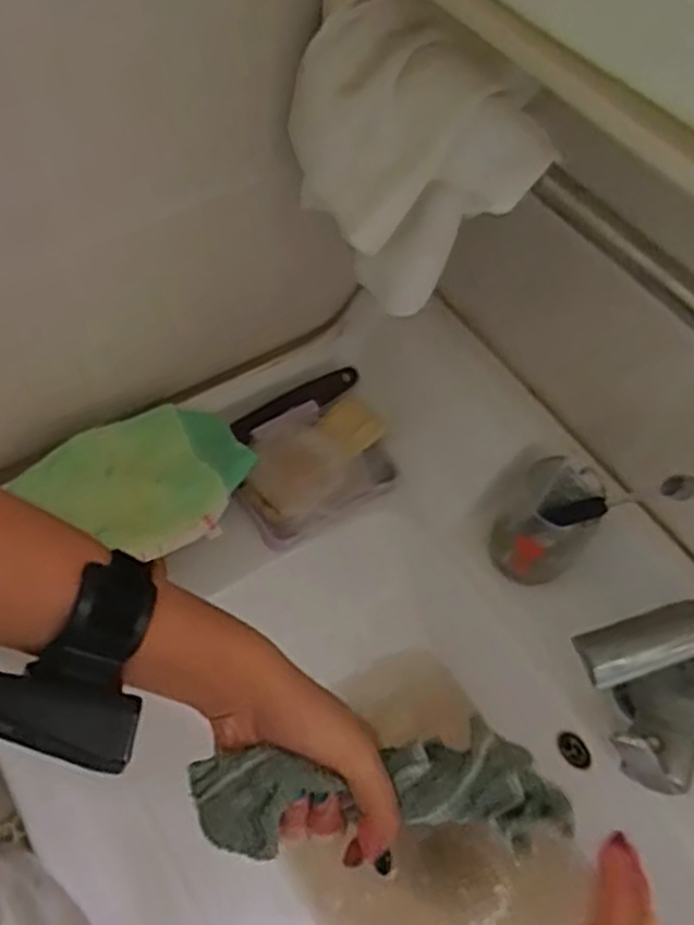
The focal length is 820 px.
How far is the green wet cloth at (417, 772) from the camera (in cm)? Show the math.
Endpoints: (193, 806), (563, 792)
Physical size ≈ 17.7 cm
Size in pixels = √((563 − 193)² + (806 − 792)²) = 370 px
Distance = focal length × physical size ÷ size in pixels = 820 × 17.7 ÷ 370 = 39.2 cm
